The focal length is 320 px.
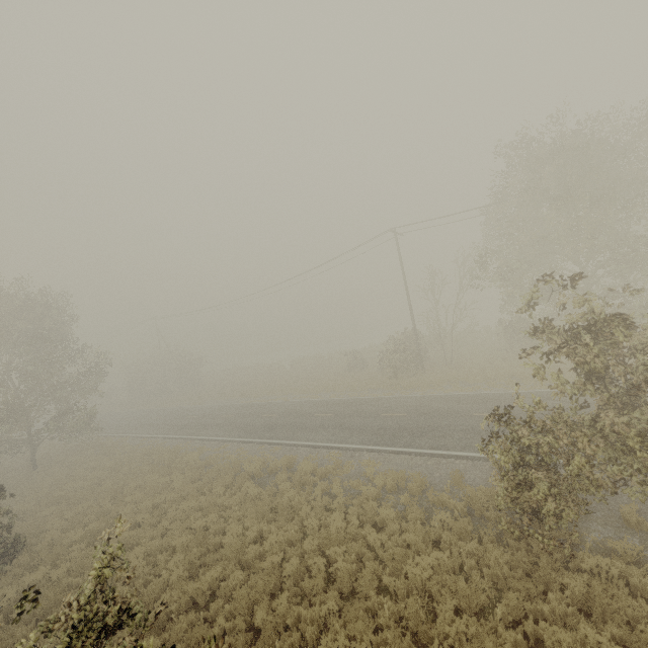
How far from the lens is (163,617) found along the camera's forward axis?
8320mm

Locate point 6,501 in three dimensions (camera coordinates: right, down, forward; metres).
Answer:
(-18.58, 10.40, 18.97)

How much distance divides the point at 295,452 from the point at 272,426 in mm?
4691

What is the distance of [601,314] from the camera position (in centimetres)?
730

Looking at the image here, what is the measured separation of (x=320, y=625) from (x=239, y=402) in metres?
26.0

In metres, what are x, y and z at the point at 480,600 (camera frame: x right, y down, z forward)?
(3.37, 5.96, 6.98)

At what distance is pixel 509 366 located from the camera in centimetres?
2220

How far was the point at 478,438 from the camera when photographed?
43.7ft

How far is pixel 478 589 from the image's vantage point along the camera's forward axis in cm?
722

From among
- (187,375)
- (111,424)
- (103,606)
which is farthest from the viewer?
(187,375)

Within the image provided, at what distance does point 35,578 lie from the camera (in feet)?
35.3

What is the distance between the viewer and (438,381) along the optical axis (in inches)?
889

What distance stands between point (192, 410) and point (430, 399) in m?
24.0

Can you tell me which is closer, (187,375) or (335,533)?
(335,533)

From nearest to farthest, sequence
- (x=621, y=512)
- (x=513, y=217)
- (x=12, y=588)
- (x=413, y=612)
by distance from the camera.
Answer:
(x=413, y=612) → (x=621, y=512) → (x=12, y=588) → (x=513, y=217)

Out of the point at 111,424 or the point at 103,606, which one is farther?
the point at 111,424

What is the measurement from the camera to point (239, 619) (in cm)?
772

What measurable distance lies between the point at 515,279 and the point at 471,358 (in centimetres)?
777

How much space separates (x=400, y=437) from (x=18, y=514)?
65.6 feet

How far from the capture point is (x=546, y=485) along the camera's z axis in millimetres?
6996

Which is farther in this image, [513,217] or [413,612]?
[513,217]

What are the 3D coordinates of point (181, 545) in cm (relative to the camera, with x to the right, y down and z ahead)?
(-479, 744, 1090)

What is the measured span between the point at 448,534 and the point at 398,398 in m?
12.7
